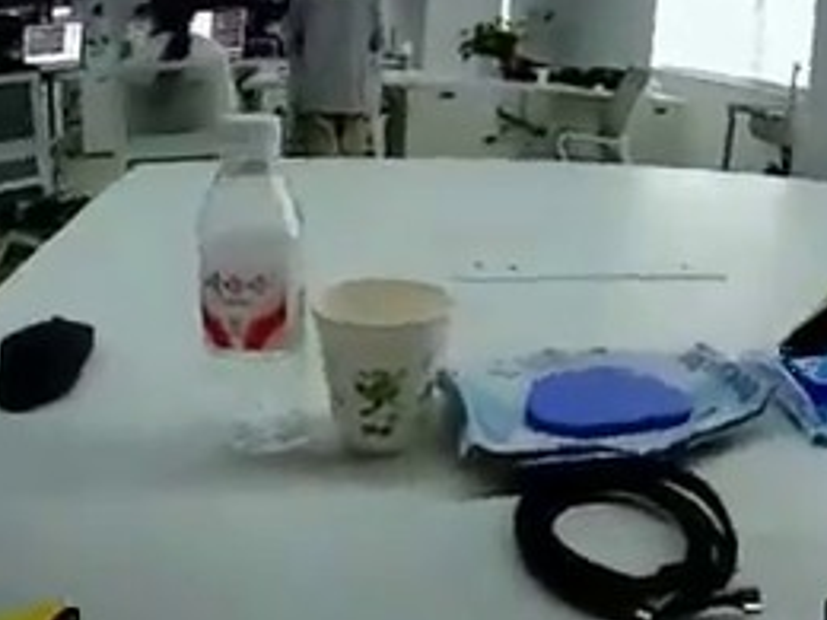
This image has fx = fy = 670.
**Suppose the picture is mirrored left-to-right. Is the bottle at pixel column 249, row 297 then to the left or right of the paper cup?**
right

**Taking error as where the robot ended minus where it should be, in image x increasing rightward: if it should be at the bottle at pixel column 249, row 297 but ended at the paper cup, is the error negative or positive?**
positive

